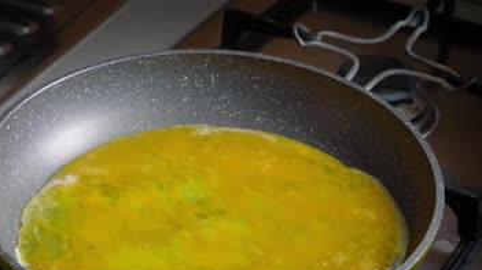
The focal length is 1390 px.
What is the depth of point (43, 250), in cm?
76.2
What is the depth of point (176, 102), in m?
0.871
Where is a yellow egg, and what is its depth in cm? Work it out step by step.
Pixel: (210, 226)
Endpoints: (21, 226), (405, 229)
Apparent size = sqrt((405 - 21)^2 + (229 - 226)^2) = 384 px
True size ≈ 21.4 cm
Distance = focal length * true size / apparent size = 1390 * 21.4 / 384 = 77.5 cm
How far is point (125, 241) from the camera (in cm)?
76.2
